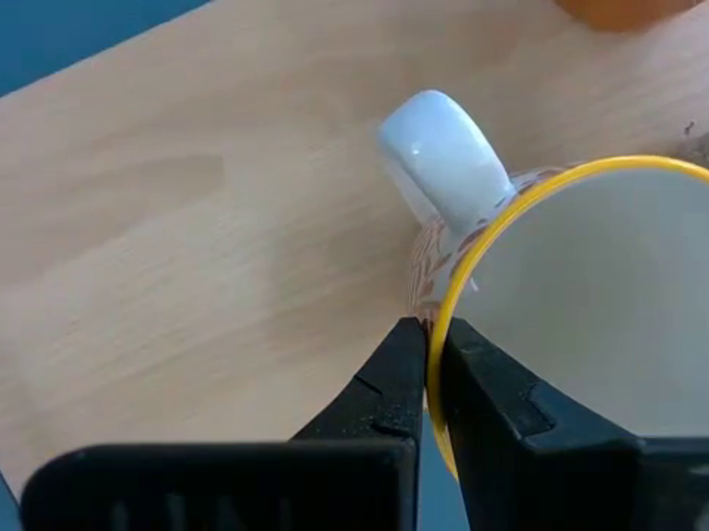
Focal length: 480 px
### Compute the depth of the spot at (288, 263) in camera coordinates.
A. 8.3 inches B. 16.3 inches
A.

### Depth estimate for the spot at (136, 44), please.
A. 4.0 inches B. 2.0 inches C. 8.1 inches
C.

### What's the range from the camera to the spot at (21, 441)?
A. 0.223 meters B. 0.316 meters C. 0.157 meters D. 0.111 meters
A.

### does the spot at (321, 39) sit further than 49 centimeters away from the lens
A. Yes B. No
B.

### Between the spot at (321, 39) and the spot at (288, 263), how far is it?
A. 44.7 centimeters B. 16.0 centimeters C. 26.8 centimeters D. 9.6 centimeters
D.

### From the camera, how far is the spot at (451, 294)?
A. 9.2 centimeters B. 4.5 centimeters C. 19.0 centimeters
A.

